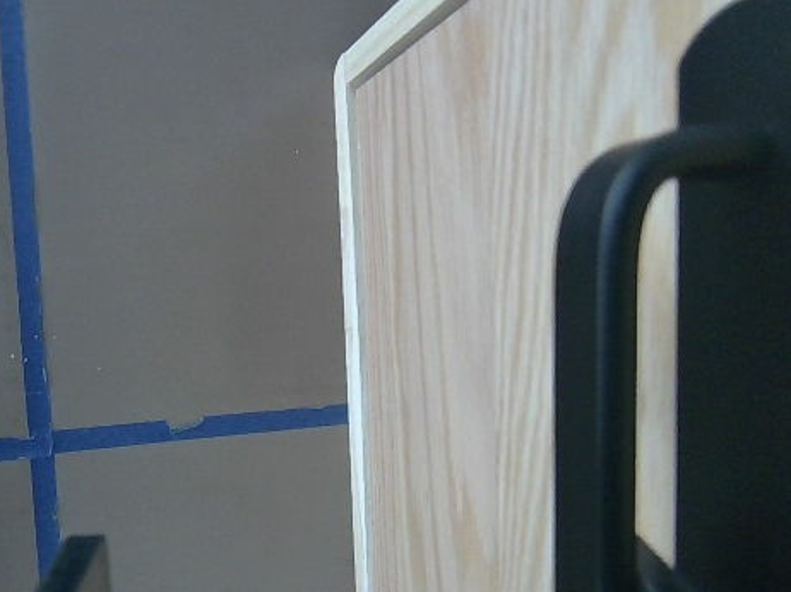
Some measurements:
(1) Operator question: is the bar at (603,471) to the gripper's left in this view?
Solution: nope
